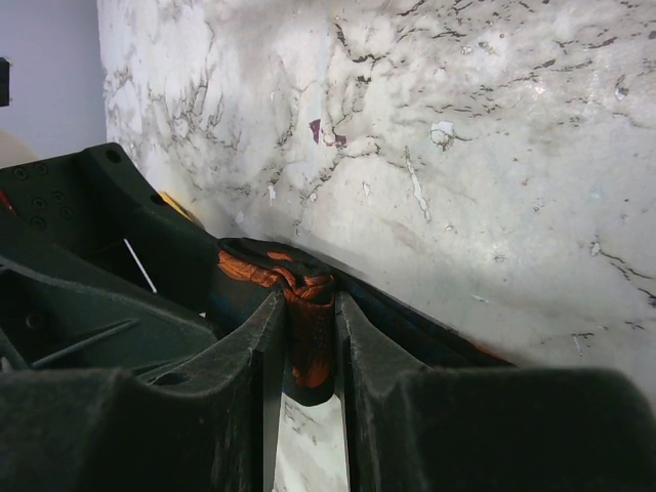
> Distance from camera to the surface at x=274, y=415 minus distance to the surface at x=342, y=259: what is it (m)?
-0.036 metres
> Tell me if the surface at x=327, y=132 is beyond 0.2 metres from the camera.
No
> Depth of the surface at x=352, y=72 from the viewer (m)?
0.137 metres
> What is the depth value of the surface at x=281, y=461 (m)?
0.220 metres
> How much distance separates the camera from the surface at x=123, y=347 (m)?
0.157 metres
